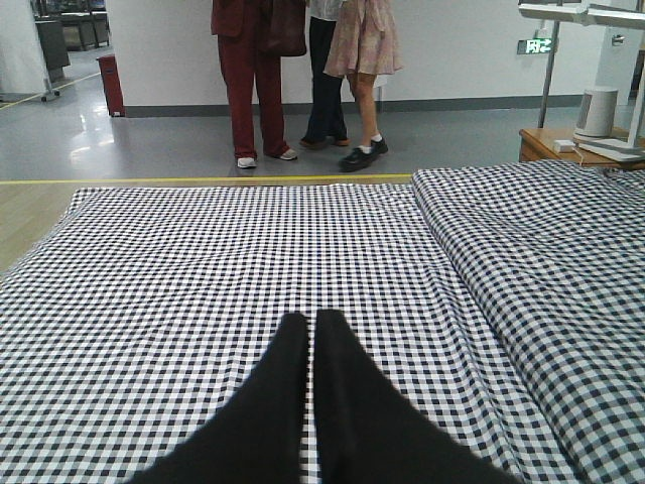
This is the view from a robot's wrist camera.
1. At what distance from the camera does the surface at (534,383) appear, in feet?
Around 2.3 ft.
2. At what distance from the camera does the surface at (93,223) appear, in feet?
Around 4.3 ft.
3. At what distance from the camera does the surface at (432,301) appear, in feet?
Around 3.1 ft.
4. At what distance from the camera does the surface at (591,136) appear, in feet?
Around 6.1 ft.
5. At what distance from the camera does the surface at (533,305) appear, in feet?
Around 2.6 ft.
6. At what distance from the camera does the surface at (411,231) appear, in feet?
Around 4.0 ft.
7. Estimate the camera's range to the surface at (521,185). Give it in feet.
Around 4.2 ft.
